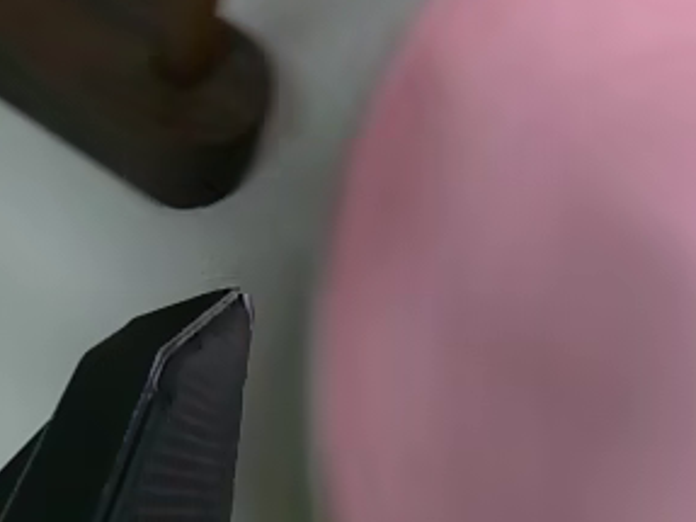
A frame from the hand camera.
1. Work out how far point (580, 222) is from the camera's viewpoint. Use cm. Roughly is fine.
about 15 centimeters
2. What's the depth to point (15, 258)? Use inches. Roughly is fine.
about 6 inches
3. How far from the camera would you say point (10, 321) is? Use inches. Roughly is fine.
about 6 inches
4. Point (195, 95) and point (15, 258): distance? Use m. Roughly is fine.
about 0.04 meters
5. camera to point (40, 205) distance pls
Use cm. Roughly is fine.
about 15 centimeters
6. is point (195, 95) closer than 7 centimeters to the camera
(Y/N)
N
